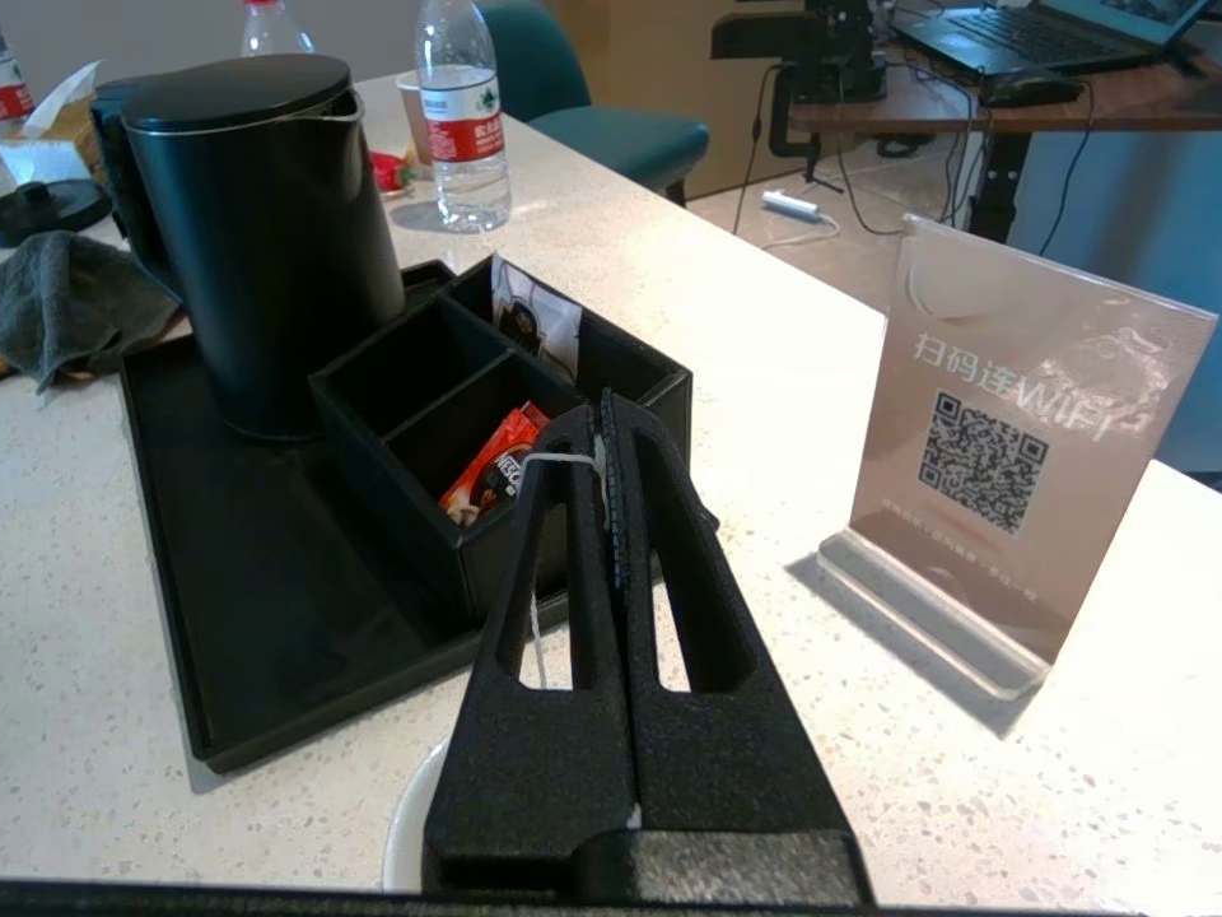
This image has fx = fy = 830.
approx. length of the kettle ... 0.211 m
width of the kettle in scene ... 0.147 m
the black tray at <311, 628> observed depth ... 0.376 m
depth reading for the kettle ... 0.397 m
